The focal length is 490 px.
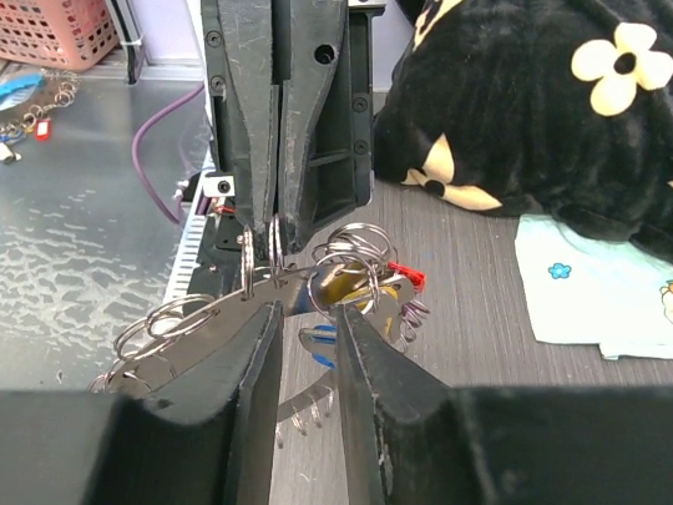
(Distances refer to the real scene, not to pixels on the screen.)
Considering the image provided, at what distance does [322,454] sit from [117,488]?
49.8 centimetres

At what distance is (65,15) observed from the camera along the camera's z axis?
76.2 centimetres

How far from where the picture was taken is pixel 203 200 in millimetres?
688

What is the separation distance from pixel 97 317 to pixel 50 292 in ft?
0.257

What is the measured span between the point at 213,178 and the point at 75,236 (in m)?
0.516

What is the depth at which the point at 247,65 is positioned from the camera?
17.9cm

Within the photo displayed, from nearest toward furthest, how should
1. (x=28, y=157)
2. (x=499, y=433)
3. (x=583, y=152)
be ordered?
(x=499, y=433) < (x=583, y=152) < (x=28, y=157)

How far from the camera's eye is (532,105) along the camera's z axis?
1.881 ft

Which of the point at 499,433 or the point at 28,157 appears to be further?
the point at 28,157

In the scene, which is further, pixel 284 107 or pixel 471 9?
pixel 471 9

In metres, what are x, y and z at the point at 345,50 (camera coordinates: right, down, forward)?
(0.004, -0.081, 0.196)

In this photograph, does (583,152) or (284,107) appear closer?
(284,107)

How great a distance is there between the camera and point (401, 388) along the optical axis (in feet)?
0.269

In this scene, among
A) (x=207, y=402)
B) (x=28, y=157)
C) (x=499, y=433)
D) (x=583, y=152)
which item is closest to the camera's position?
(x=499, y=433)

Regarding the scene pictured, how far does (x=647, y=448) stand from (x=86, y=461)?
0.123ft

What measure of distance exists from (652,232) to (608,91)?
185 millimetres

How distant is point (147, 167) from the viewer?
0.723 metres

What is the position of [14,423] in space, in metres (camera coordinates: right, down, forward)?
(-0.022, 0.012, 0.032)

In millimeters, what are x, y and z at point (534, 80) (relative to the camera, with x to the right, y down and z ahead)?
(227, -198, 571)

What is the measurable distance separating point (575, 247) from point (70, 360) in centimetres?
63.4

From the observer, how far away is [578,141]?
0.569m

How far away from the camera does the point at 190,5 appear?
18.53 inches

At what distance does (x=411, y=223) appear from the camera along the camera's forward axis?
669mm
